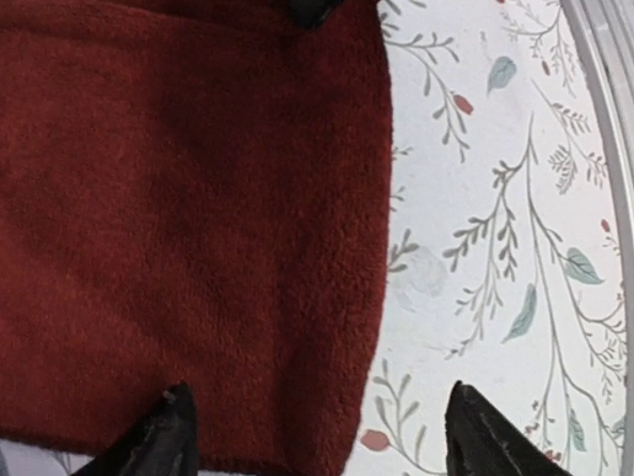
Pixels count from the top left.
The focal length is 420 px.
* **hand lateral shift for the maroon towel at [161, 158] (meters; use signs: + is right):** -0.047
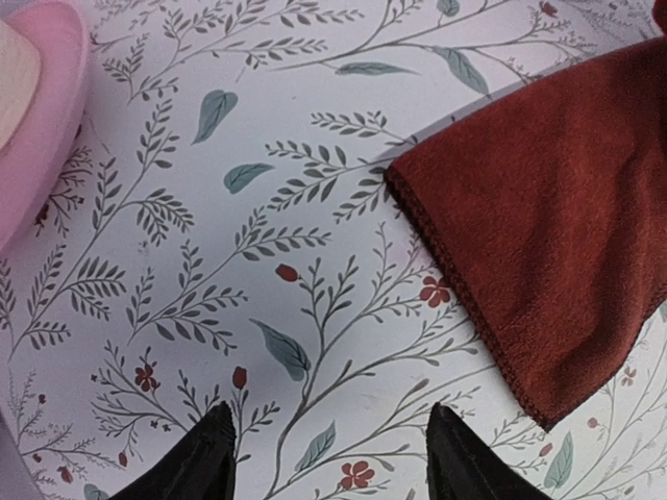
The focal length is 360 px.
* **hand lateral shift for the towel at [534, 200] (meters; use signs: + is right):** 0.091
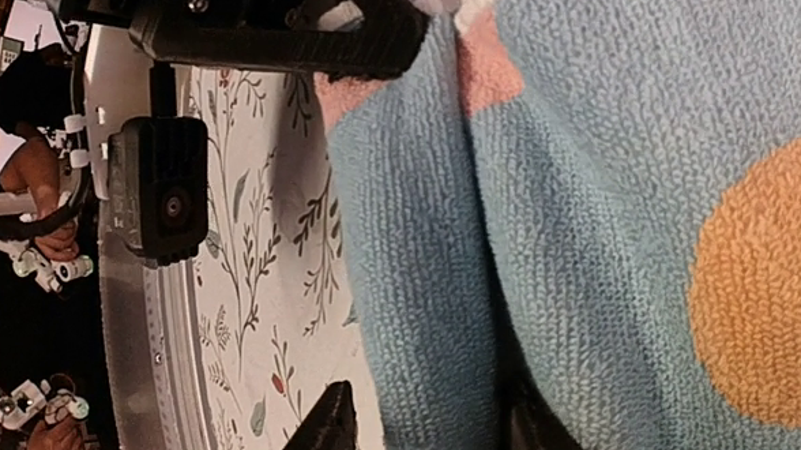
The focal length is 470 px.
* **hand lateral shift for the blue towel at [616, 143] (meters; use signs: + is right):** 0.032
